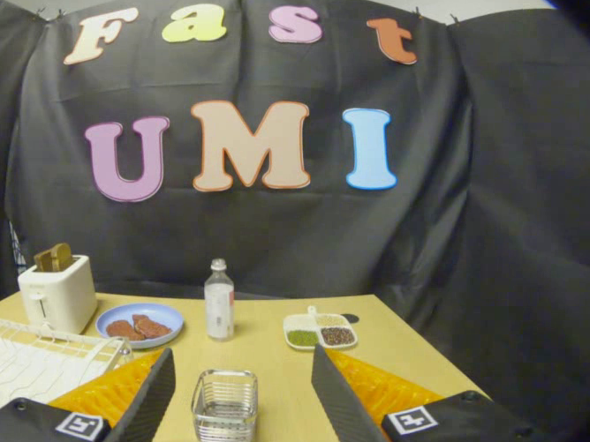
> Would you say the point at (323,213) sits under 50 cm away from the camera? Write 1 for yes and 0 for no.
0
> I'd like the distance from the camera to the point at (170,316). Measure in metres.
about 0.599 m
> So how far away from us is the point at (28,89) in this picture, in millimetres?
about 618 mm
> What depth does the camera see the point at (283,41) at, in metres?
about 0.824 m
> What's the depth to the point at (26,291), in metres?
about 0.368 m
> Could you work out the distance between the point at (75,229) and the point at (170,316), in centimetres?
about 54.1 cm
